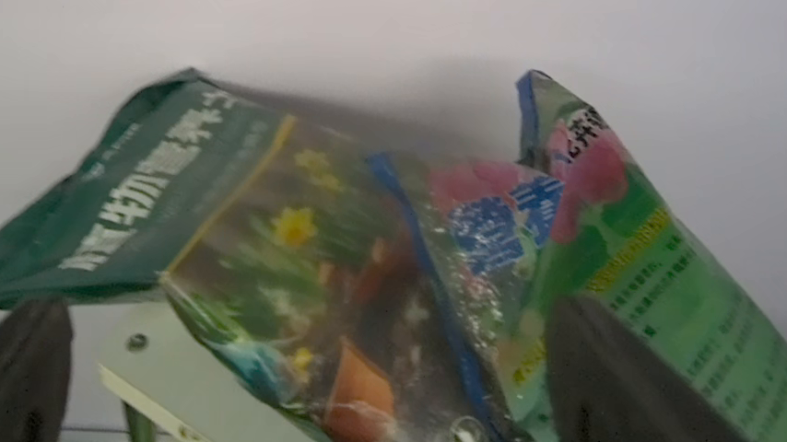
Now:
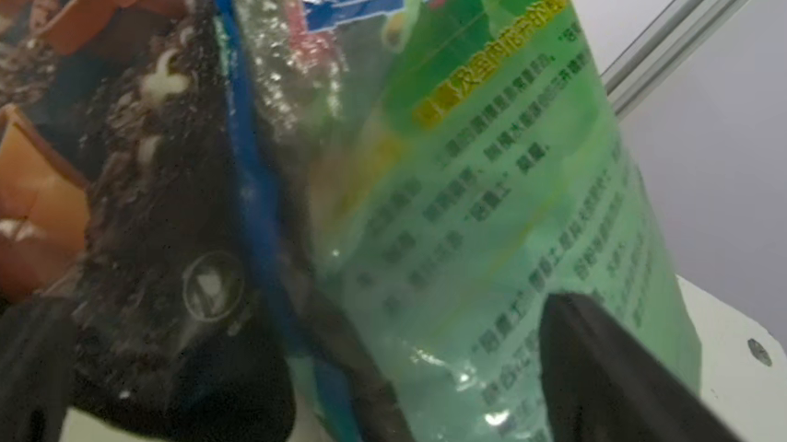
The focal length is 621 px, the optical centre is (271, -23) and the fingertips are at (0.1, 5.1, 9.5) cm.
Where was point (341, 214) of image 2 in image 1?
[520, 379]
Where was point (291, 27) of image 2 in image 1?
[465, 276]
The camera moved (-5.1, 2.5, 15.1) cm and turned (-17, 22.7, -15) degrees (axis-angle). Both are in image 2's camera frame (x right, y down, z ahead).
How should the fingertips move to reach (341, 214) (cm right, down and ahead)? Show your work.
In image 1: (520, 379)
Lens distortion: small, but non-square pixels can throw off triangulation
Depth ≈ 12.8 cm
Right of the camera ≈ 1.4 cm
Down from the camera ≈ 4.6 cm
Offset = (right, down, depth) - fingertips = (1.4, 4.6, 12.8) - (0.1, 5.1, 9.5) = (1.3, -0.5, 3.3) cm
Between the fingers? no
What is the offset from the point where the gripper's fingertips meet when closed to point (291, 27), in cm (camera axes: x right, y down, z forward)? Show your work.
In image 1: (465, 276)
Lens distortion: small, but non-square pixels can throw off triangulation
Depth ≈ 12.2 cm
Right of the camera = (x - centre x) × depth / focal length = (291 - 271) × 12.2 / 621 = 0.4 cm
Down from the camera = (y - centre y) × depth / focal length = (27 - (-23)) × 12.2 / 621 = 1.0 cm
Offset = (right, down, depth) - fingertips = (0.4, 1.0, 12.2) - (0.1, 5.1, 9.5) = (0.3, -4.1, 2.7) cm
Between the fingers? no
